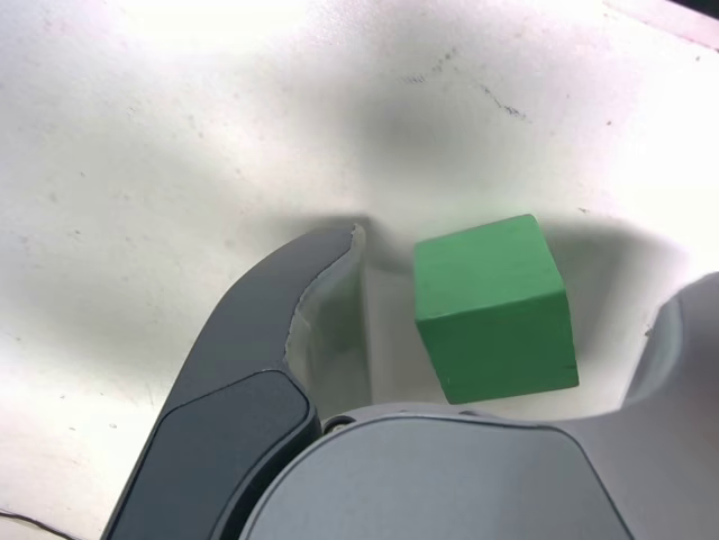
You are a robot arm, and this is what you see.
Operator: Seen from the camera, which is farther off, point (188, 320) or the green cube located at (494, 309)? Reply in plain English.
Robot: Point (188, 320) lies farther out.
Operator: Given point (512, 205) and point (383, 71), return the one closer to the camera. Reply in plain English.
Robot: Pretty sure it's point (383, 71).
Operator: At what distance from the camera does point (199, 32) appear? Reply in plain English.
Robot: About 11.8 centimeters.
Operator: Compute the depth of point (546, 106) in camera coordinates. Reply in plain English.
Robot: About 12.1 centimeters from the camera.
Operator: Is it the case that point (120, 39) is closer to the camera than point (580, 402)?
Robot: yes
Operator: Roughly how far is the green cube located at (494, 309) from point (120, 39) in the actual scene? Reply in plain English.
Robot: ~12.6 centimeters
Operator: Distance, point (383, 71) to point (546, 106)? Reply in plain English.
Robot: Estimated: 4.6 centimeters.
